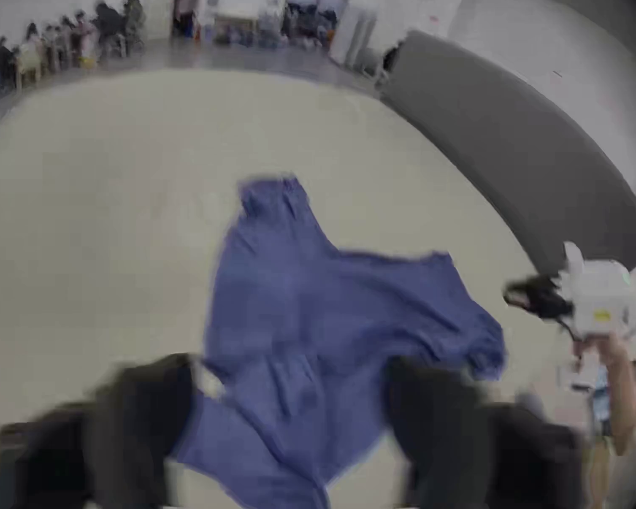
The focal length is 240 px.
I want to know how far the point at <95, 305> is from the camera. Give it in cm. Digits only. 20.9
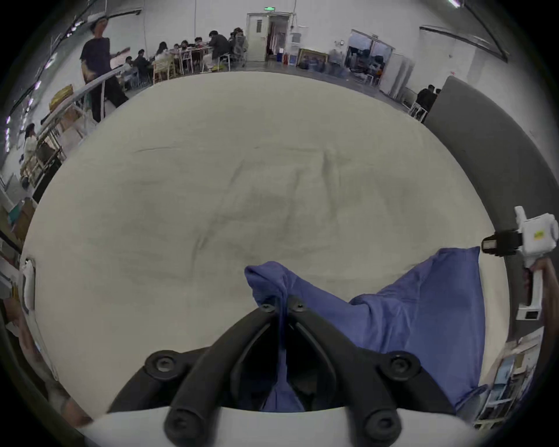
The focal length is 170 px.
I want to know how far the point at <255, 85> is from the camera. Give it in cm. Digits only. 57.2
